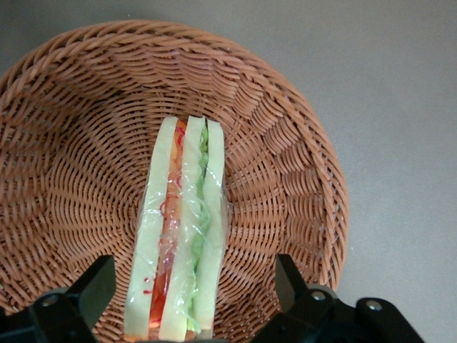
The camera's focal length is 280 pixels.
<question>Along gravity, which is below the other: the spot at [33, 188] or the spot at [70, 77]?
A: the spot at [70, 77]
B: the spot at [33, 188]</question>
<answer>B: the spot at [33, 188]</answer>
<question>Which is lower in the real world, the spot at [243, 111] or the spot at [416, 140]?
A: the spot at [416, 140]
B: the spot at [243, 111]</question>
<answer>A: the spot at [416, 140]</answer>
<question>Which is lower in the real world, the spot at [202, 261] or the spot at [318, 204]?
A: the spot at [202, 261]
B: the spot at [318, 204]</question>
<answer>B: the spot at [318, 204]</answer>
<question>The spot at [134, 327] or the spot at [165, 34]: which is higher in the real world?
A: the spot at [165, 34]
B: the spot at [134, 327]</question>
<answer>B: the spot at [134, 327]</answer>
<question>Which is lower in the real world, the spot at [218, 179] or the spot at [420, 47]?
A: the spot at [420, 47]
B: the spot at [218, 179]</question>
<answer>A: the spot at [420, 47]</answer>
